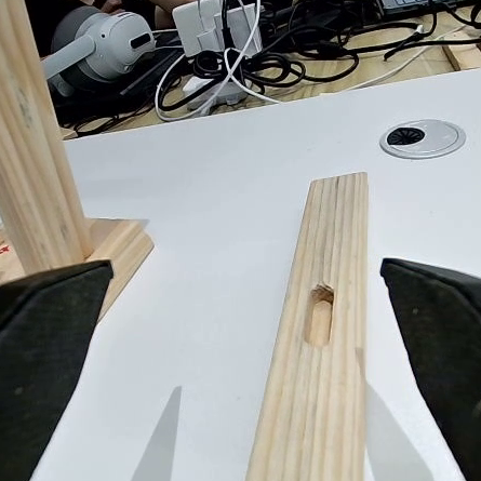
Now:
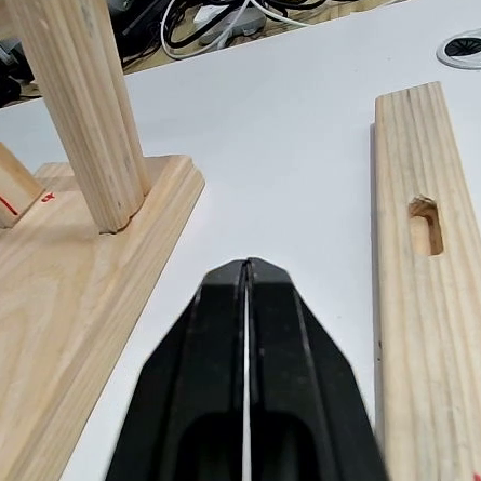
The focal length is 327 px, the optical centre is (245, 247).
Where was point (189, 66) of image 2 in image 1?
[168, 131]
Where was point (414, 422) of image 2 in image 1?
out of view
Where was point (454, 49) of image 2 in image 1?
[396, 137]
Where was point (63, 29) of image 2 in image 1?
out of view
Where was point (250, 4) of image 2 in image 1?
[230, 80]
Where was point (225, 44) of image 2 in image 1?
[208, 112]
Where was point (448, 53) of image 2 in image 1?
[389, 141]
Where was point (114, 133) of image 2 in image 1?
[50, 205]
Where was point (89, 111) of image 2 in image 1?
[22, 189]
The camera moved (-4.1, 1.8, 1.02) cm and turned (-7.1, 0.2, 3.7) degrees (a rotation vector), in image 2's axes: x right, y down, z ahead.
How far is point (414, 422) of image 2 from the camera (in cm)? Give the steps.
In image 1: out of view, so can't triangulate
Depth by eye ≈ 9.5 cm
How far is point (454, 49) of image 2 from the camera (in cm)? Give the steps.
In image 1: (396, 137)
Lens distortion: small
With the camera's turn undone = (396, 137) rotated by (7.1, -0.2, -3.7) degrees = (394, 80)
Shift in x = 394 - 454 = -60 px
Pixels from centre = 394 - 245 = 149 px
Depth = (focal length × move right - pixels from centre × move ahead) / shift = (327 × (-4.1) - 149 × 1.02) / (-60) = (-1340.7 - 151.98) / (-60) = -1492.68 / (-60) = 24.9 cm
